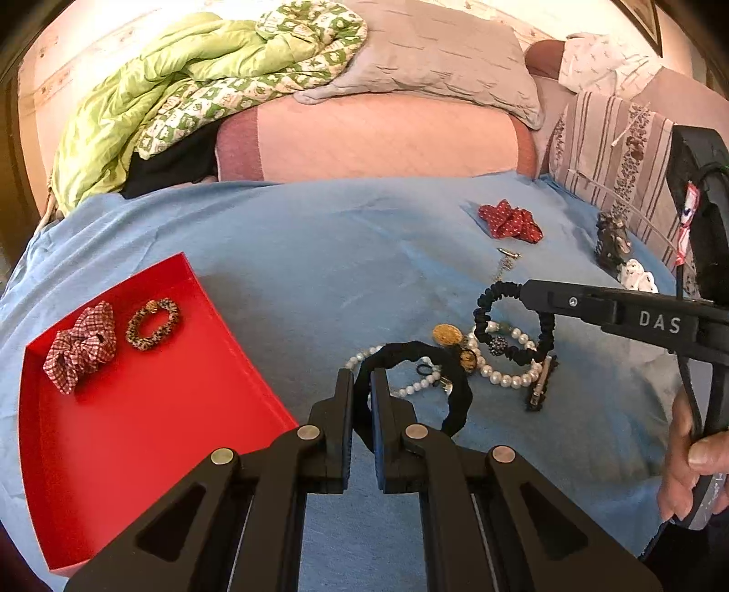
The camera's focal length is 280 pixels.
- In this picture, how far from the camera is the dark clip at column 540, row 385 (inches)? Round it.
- 7 inches
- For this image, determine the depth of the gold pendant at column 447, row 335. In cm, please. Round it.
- 22 centimetres
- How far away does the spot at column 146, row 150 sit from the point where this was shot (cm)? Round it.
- 40 centimetres
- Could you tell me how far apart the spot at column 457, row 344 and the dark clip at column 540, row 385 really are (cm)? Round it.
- 8 centimetres
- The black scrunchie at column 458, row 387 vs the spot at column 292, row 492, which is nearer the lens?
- the spot at column 292, row 492
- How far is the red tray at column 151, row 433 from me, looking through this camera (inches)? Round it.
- 5 inches
